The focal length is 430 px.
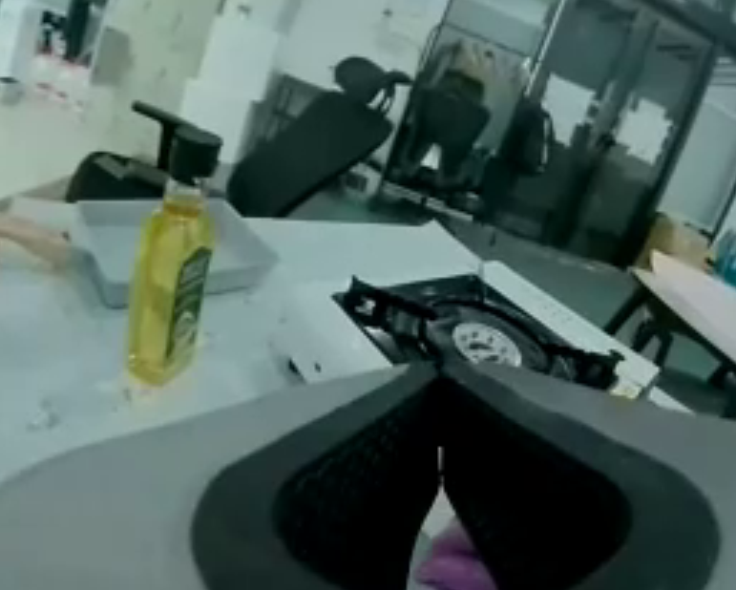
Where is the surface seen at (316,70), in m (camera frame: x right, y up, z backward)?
(-0.434, 1.670, -2.992)

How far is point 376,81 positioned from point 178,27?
7.527 ft

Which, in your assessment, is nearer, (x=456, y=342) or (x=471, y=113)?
(x=456, y=342)

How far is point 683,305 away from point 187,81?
312.9 cm

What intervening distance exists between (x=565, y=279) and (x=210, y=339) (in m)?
3.289

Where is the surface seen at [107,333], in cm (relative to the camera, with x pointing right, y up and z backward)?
(-22.9, -4.4, -37.8)

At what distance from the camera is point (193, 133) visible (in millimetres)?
276

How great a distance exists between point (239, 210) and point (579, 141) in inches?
125.12

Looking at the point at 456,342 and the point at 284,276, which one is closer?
the point at 456,342

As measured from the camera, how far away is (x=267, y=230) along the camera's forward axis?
640 millimetres

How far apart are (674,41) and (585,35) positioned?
0.944 m

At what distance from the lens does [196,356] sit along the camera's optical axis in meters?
0.400

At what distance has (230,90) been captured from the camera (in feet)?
8.936

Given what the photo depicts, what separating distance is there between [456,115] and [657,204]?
248.1cm

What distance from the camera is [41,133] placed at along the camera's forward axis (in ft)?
8.677

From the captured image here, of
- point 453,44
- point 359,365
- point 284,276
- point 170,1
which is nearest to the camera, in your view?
point 359,365

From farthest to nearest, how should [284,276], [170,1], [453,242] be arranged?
[170,1] → [453,242] → [284,276]

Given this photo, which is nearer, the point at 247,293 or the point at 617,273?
the point at 247,293

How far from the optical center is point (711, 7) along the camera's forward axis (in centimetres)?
262.6

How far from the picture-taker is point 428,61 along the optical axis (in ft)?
9.713

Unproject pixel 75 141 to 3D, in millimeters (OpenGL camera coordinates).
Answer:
(-2118, 944, -2729)

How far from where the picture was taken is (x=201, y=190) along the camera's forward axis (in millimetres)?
290

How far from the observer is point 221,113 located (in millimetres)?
2760
